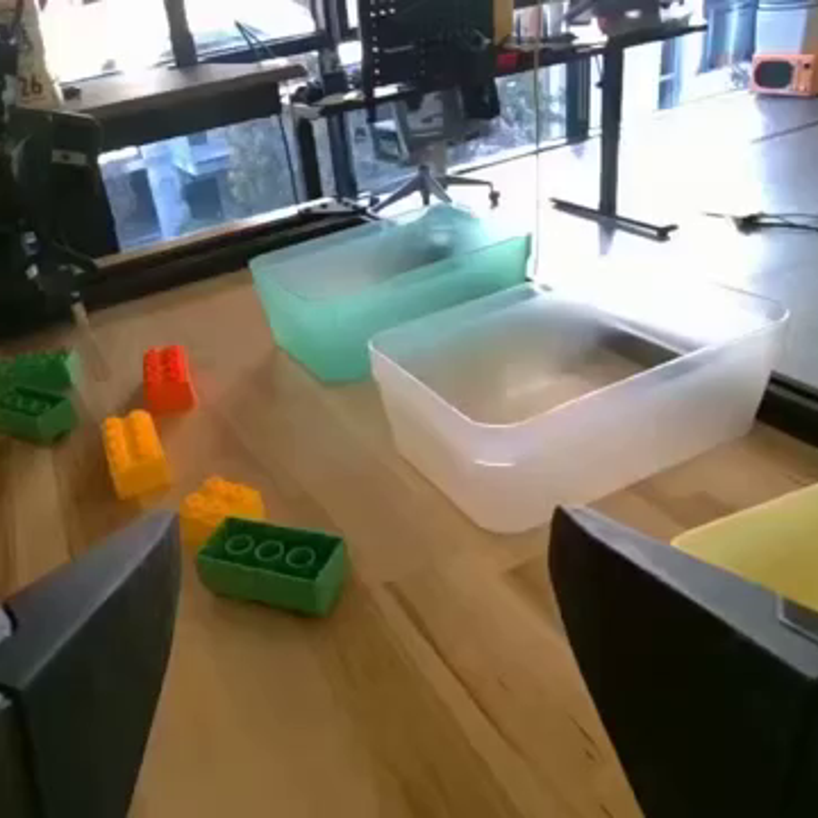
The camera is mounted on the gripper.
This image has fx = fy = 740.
[request] Which way should the green brick at (276, 566) be pushed to move it toward the middle of the photo, left or right?
[reply] right
[request] Before grasping, the arm should get the green brick at (276, 566) into the image centre. Should the camera yaw right or left?
[reply] left
